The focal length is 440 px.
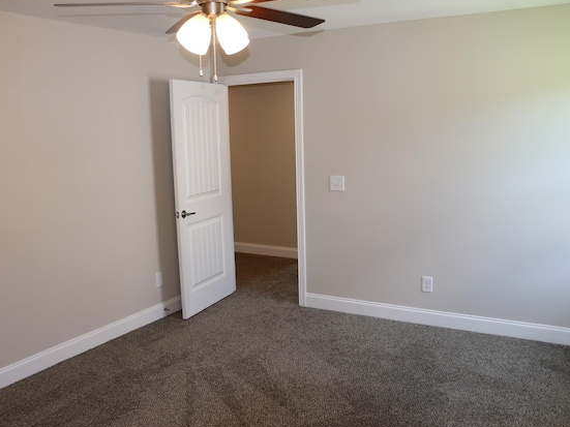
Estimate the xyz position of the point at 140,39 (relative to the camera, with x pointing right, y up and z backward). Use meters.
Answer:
(-1.15, 1.38, -3.55)

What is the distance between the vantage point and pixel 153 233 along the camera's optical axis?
3.80 metres

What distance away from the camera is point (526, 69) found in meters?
3.08

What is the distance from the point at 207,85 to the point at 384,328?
255cm

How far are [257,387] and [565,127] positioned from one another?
8.82ft

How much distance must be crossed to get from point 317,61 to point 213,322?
2.36 m

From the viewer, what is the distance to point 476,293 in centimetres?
344

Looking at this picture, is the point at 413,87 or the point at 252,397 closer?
the point at 252,397

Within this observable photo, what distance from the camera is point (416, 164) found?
3.49 metres

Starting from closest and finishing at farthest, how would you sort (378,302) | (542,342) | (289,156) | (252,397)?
1. (252,397)
2. (542,342)
3. (378,302)
4. (289,156)

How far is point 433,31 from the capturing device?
10.8 ft

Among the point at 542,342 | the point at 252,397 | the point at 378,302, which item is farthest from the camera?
the point at 378,302

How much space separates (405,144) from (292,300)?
1788 mm

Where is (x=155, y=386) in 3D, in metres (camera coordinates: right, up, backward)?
(-0.82, -1.09, -2.82)

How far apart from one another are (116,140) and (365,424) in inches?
104

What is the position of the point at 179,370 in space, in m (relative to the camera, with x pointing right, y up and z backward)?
(-0.71, -1.06, -2.99)

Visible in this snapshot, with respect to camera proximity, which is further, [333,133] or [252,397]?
[333,133]

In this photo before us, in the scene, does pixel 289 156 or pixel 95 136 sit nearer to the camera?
pixel 95 136

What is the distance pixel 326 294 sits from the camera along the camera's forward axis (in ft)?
13.2

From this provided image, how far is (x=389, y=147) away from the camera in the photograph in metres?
3.57

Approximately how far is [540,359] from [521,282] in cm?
56

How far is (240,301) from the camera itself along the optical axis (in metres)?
4.23

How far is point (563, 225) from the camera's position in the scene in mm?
3110
